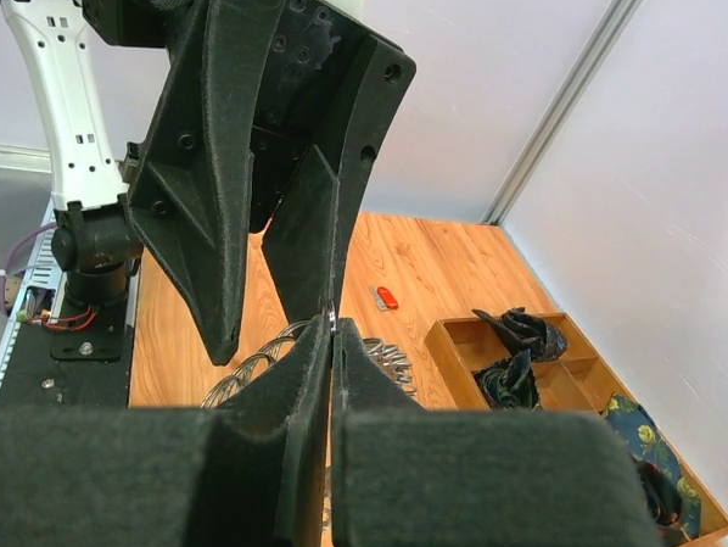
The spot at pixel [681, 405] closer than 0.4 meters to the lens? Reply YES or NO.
NO.

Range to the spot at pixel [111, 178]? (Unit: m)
0.477 meters.

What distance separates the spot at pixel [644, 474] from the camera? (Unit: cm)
55.9 centimeters.

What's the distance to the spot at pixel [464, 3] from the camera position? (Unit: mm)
745 millimeters.

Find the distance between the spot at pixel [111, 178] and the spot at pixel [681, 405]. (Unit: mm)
807 millimeters.

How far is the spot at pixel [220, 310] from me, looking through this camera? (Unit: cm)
14.9 centimeters.

